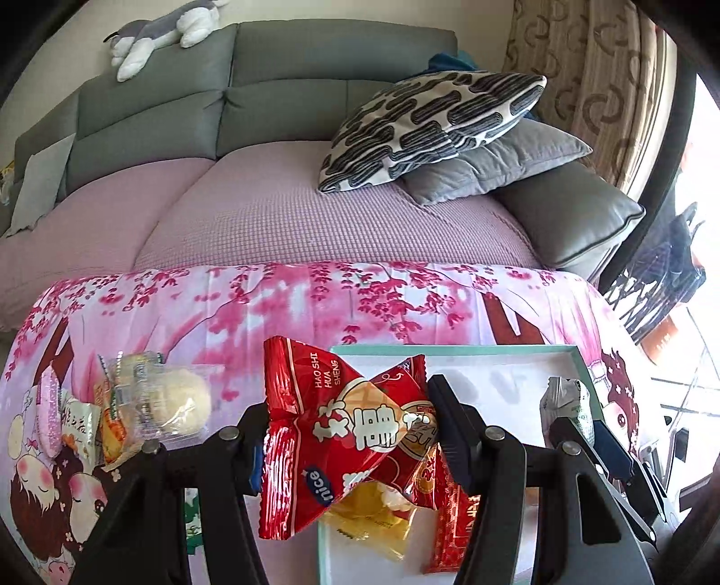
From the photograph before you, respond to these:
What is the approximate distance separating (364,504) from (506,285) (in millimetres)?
324

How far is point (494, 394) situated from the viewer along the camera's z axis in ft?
0.79

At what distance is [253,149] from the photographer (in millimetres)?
635

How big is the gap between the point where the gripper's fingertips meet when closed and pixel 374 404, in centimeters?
4.5

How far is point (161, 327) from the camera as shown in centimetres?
25.1

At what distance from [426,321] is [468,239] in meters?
0.20

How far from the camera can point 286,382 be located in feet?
0.29

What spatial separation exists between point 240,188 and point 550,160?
23.53 inches

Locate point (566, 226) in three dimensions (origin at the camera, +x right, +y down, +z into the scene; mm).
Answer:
(384, -155, 387)

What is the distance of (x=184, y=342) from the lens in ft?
0.81

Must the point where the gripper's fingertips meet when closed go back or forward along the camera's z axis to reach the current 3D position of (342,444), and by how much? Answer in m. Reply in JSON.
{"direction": "back", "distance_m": 0.050}

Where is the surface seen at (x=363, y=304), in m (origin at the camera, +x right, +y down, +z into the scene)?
(0.005, -0.006, 0.298)

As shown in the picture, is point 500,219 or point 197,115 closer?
point 500,219

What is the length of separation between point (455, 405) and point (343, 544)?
0.16m

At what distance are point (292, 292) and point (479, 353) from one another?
206mm

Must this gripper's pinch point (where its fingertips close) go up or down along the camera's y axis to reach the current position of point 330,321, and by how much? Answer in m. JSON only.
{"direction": "up", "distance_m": 0.023}

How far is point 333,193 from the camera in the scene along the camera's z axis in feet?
1.42

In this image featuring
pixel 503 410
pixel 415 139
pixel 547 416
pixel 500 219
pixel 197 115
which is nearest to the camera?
pixel 547 416

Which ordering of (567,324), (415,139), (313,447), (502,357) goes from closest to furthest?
1. (313,447)
2. (502,357)
3. (567,324)
4. (415,139)

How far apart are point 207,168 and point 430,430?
86.0cm

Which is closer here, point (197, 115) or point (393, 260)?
point (393, 260)

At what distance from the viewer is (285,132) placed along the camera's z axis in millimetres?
673

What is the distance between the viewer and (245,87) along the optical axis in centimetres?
60.4

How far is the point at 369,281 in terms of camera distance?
0.32 meters

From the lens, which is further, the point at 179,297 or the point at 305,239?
the point at 305,239

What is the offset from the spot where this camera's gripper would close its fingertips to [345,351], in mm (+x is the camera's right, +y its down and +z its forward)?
(-11, 0, 104)

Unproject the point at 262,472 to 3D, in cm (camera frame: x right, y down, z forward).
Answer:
(-3.0, 5.0, 7.2)
